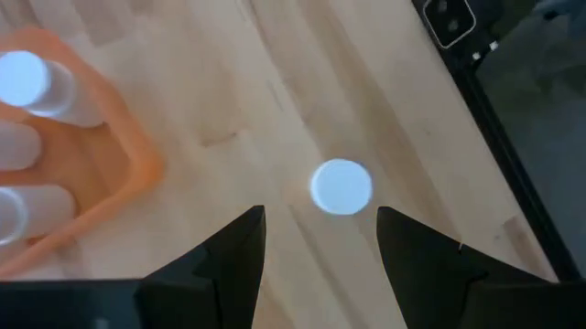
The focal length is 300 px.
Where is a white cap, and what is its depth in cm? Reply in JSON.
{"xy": [341, 184], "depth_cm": 19.9}
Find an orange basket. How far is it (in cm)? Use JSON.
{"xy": [101, 160], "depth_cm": 25.8}
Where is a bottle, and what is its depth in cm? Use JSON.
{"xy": [39, 86], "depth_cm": 18.8}
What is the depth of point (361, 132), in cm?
27.0
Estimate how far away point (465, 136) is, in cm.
27.4
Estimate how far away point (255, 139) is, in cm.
26.5
